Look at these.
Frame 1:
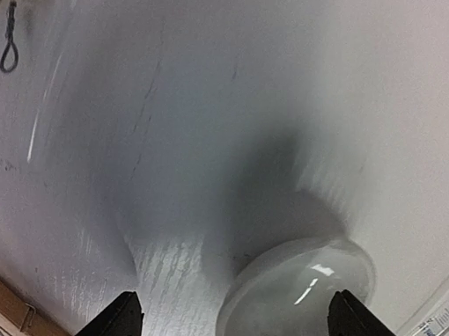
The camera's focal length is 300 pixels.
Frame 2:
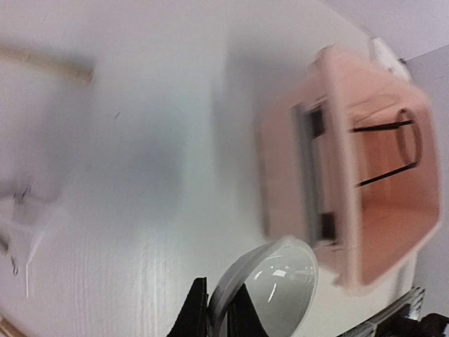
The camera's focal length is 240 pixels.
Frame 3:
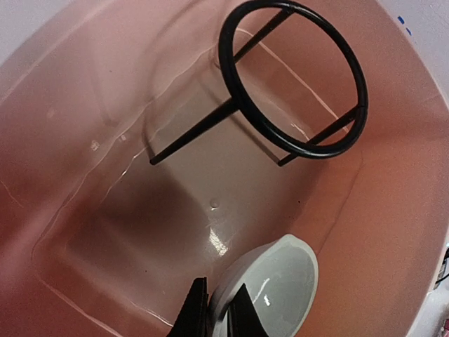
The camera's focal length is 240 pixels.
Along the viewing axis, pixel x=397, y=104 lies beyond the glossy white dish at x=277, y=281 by 4 cm.
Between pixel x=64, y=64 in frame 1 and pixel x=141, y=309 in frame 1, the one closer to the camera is pixel x=64, y=64 in frame 1.
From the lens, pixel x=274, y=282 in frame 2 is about 11 cm away.
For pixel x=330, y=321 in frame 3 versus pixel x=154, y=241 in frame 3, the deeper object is pixel x=154, y=241 in frame 3.
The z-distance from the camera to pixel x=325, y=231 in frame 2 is 17 cm.
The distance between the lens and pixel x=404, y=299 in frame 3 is 10 cm.
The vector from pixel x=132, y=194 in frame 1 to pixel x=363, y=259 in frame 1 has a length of 10 cm.
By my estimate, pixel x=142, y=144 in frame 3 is 20 cm from the camera.
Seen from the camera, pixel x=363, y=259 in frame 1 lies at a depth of 12 cm.
